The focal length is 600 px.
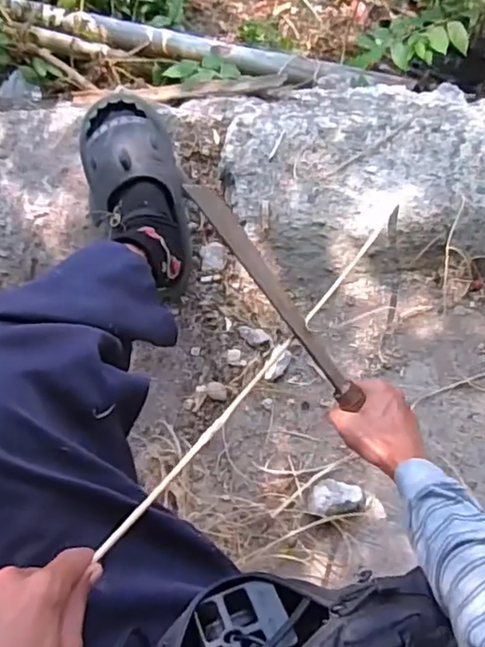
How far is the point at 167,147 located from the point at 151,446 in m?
0.450

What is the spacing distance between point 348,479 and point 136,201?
520 mm

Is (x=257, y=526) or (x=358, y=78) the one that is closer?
(x=257, y=526)

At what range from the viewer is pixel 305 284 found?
3.125 feet

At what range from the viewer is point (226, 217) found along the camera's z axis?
640mm

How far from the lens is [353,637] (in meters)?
0.395

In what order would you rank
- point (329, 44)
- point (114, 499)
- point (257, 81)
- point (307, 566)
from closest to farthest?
point (114, 499) → point (307, 566) → point (257, 81) → point (329, 44)

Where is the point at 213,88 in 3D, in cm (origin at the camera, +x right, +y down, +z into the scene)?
(-5.2, -43.1, 112.5)

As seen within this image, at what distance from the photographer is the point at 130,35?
134.3cm

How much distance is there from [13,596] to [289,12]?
5.252 ft

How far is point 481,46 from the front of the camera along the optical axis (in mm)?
1322

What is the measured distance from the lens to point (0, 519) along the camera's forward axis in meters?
0.450

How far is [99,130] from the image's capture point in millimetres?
895

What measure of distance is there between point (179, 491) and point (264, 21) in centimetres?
124.3

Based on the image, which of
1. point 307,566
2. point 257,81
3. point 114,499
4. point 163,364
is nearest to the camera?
point 114,499

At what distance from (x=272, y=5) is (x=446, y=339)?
1.150 metres

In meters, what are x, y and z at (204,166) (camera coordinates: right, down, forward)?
(-0.063, -0.269, 1.044)

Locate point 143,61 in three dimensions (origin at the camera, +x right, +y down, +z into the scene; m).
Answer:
(-0.211, -0.566, 1.335)

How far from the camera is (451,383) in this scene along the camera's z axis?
0.907 m

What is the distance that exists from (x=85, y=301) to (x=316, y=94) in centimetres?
61.9

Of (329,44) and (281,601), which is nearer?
(281,601)

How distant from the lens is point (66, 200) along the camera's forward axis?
97.0 centimetres

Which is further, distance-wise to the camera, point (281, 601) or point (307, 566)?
point (307, 566)
